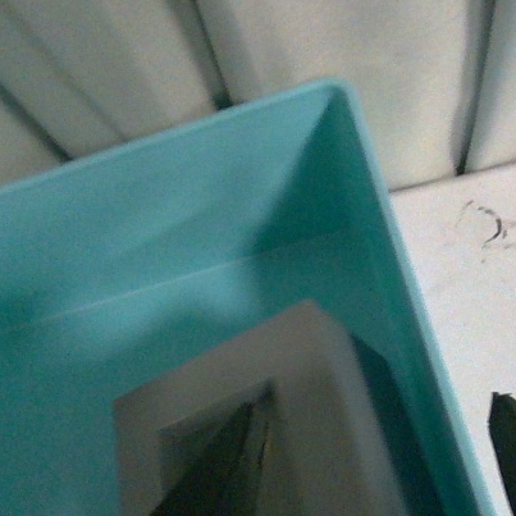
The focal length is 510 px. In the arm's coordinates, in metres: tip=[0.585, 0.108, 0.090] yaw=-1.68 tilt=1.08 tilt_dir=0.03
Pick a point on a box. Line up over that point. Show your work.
Box: at (58, 288)
Going straight down, the gripper lands at: (391, 483)
Gap right in the image ≈ -0.194 m
Gap up in the image ≈ 0.124 m
Image right, in the arm's axes = (cos(yaw), sin(yaw)) = (cos(-1.68), sin(-1.68)) = (-0.109, -0.994)
Image up, in the arm's axes = (-sin(yaw), cos(yaw)) = (0.994, -0.109)
Move = gap right × image right + gap up × image up = -0.194 × (-0.109, -0.994) + 0.124 × (0.994, -0.109) = (0.144, 0.179) m
New position = tip + move = (0.585, 0.108) + (0.144, 0.179) = (0.729, 0.287) m
Distance to move = √(0.144² + 0.179²) = 0.230 m
Lined up to begin with (within 0.02 m)? 0.230 ≥ 0.02, so no
